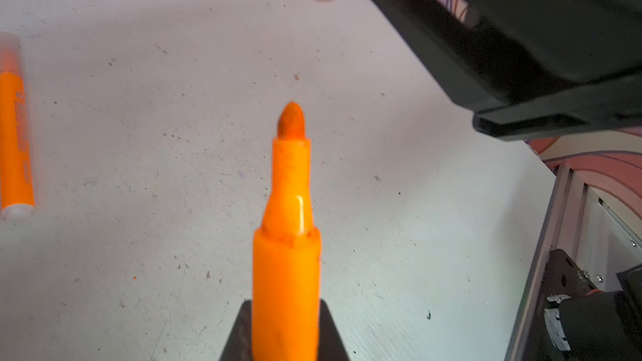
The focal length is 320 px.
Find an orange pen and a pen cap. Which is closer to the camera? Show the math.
Orange pen: pixel (288, 237), depth ≈ 6.7 cm
Pen cap: pixel (6, 43), depth ≈ 23.5 cm
Comparison: 6.7 < 23.5
Answer: orange pen
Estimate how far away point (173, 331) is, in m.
0.20
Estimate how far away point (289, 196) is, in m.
0.07
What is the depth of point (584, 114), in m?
0.08
